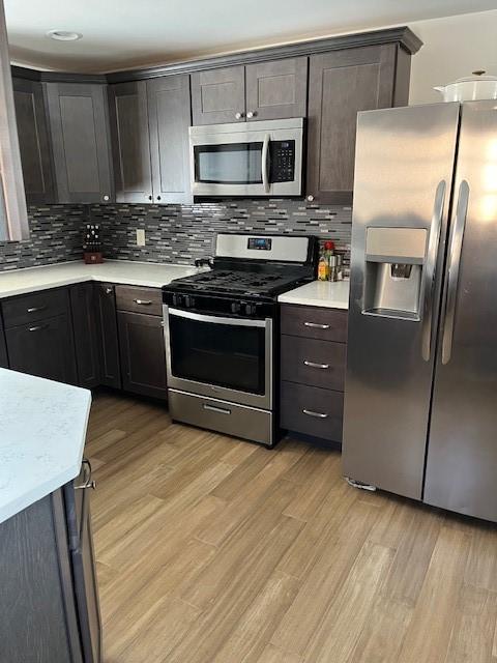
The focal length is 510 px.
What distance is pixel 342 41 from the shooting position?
2598mm

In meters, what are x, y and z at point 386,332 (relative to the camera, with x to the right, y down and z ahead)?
(0.61, 0.00, 2.26)

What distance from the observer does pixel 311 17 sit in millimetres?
2678

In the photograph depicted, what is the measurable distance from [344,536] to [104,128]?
2.94 m

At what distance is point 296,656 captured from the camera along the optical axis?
166 centimetres

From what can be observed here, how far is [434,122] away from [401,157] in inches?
6.8

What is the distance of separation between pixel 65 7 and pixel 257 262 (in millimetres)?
1694

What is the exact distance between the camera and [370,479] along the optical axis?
2.48 metres

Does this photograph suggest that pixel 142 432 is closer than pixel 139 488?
No

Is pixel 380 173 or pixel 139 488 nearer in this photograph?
pixel 380 173

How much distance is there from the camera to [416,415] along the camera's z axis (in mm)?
2271

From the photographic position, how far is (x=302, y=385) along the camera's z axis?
282 cm

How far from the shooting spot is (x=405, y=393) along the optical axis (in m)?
2.28

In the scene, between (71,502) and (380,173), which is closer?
(71,502)

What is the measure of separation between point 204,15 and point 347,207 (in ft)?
4.20

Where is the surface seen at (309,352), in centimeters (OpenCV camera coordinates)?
(33, 11, 275)

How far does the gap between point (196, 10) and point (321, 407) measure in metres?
2.13

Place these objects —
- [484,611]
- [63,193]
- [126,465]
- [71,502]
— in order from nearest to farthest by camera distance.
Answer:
[71,502] < [484,611] < [126,465] < [63,193]

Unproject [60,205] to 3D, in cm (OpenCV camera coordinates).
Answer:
(-143, -96, 389)

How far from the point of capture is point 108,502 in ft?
8.10

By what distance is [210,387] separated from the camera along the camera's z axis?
306cm

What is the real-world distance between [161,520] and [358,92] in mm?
2324

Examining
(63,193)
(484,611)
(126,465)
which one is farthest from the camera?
(63,193)
